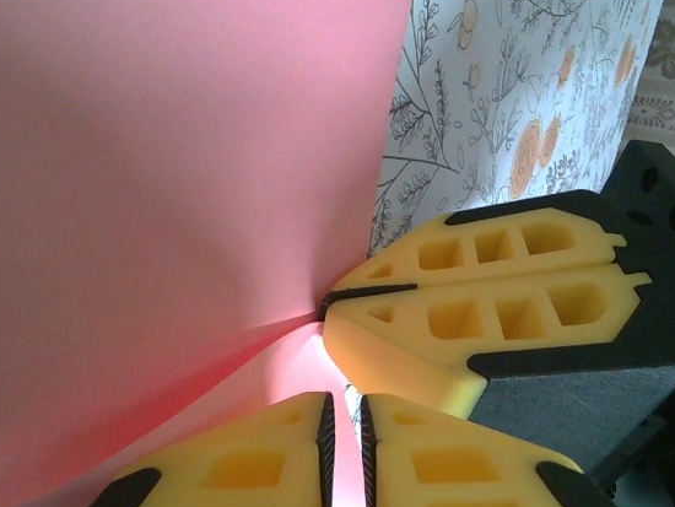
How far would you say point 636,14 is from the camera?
344 mm

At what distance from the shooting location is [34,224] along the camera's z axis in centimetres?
5.8

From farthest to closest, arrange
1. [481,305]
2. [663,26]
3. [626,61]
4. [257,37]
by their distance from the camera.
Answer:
[663,26]
[626,61]
[481,305]
[257,37]

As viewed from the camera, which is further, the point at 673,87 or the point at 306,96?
the point at 673,87

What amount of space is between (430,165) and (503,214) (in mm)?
33

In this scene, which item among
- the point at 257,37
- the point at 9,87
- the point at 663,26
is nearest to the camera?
the point at 9,87

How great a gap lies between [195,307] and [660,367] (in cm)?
7.9

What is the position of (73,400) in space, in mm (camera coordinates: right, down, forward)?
(-39, 22, 71)

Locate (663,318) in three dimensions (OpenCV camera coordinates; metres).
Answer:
(0.059, 0.012, 0.086)

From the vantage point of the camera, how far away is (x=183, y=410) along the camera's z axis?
90 millimetres

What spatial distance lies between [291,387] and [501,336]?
0.052 m

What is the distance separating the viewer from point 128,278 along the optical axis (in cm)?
7.1

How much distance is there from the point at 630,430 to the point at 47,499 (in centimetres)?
10.1

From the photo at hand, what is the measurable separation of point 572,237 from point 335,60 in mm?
65

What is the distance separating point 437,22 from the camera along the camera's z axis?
0.120 metres

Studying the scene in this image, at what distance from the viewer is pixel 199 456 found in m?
0.069

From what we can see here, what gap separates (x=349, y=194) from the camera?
0.112 meters

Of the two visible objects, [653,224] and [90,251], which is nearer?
[90,251]

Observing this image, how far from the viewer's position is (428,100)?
12.9cm

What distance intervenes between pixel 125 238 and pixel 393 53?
74mm

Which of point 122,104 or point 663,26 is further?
point 663,26

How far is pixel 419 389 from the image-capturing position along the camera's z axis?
96 mm

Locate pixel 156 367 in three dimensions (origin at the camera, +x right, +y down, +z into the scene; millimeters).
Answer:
(-31, 19, 82)
